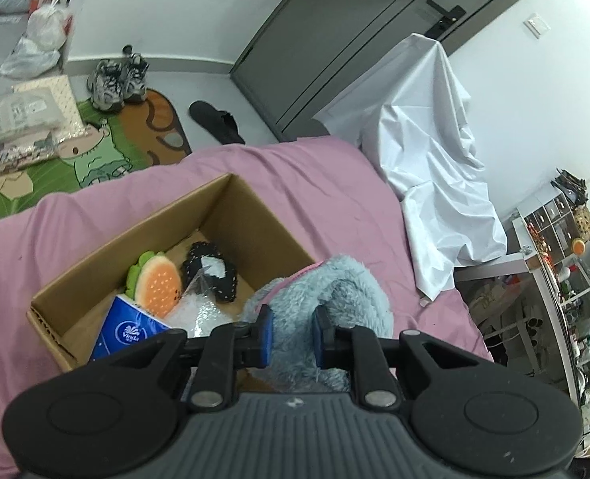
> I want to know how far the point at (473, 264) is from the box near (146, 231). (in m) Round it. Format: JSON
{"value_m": 0.78}
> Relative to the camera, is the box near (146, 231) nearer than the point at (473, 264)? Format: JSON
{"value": true}
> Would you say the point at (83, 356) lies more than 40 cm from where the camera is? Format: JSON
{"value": false}
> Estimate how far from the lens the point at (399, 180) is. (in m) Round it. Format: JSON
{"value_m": 0.65}
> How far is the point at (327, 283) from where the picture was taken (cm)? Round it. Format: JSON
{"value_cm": 15}
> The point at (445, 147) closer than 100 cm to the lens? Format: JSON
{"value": true}
